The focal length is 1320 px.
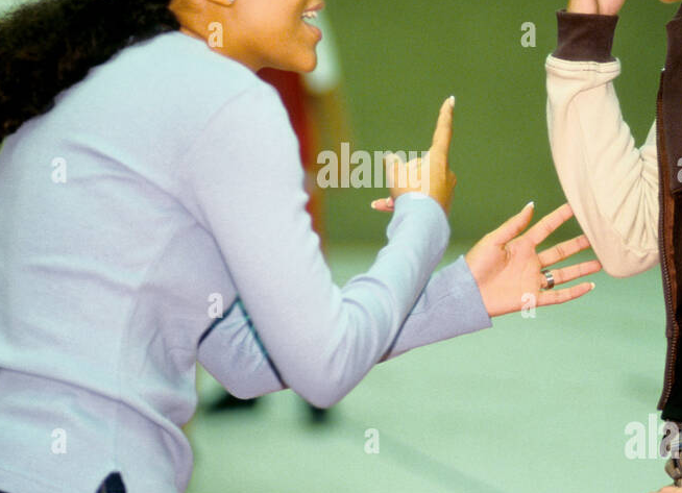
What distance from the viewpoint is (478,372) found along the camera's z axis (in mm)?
6101

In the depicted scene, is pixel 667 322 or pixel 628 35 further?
pixel 628 35

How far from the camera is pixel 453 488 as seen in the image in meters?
4.18

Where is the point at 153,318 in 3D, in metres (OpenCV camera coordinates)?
(-0.20, 0.08, 1.43)

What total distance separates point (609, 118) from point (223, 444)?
3272 mm

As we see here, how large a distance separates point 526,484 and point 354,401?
54.6 inches

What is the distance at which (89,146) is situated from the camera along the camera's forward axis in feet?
4.61

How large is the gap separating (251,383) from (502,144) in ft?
30.4

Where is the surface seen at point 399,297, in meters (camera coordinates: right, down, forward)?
(0.07, 0.06, 1.52)

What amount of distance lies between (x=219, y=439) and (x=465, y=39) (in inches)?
257

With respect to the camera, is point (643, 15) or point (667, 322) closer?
point (667, 322)

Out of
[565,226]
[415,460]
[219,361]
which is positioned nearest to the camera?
[219,361]

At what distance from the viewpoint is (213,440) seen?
4884 mm

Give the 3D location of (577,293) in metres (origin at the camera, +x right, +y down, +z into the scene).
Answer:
(0.33, 0.07, 1.82)

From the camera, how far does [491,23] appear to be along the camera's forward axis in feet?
35.3

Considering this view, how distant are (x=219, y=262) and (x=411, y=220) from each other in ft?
0.94

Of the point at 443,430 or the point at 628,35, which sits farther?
the point at 628,35

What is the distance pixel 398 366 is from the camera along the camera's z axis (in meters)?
6.38

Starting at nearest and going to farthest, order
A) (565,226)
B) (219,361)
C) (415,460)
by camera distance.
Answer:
(219,361) < (415,460) < (565,226)

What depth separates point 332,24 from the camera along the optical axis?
1074cm

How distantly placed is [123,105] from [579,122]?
2.18ft

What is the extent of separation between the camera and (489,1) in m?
10.8

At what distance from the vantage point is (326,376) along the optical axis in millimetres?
1407
